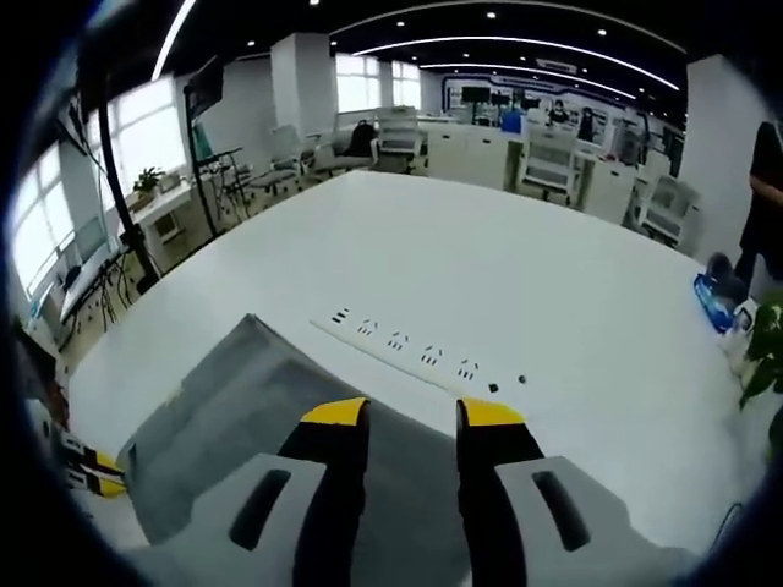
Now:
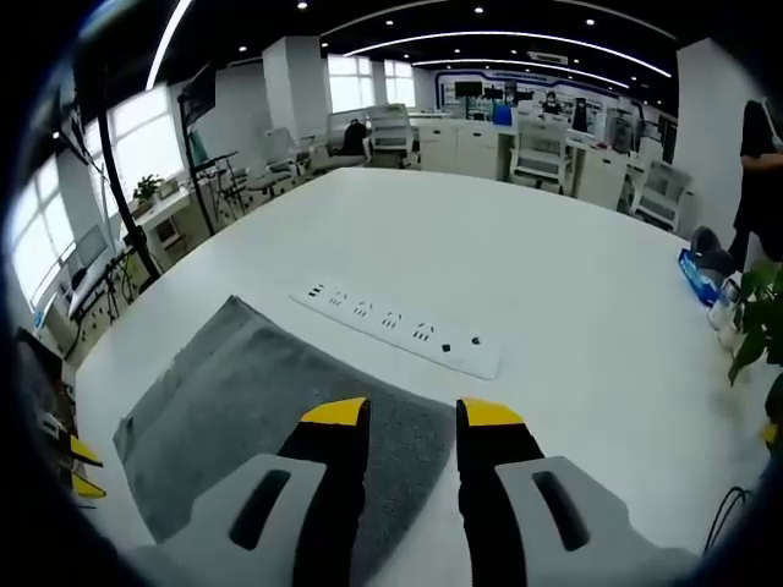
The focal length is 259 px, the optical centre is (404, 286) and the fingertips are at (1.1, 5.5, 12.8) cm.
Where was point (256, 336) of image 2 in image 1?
[271, 360]
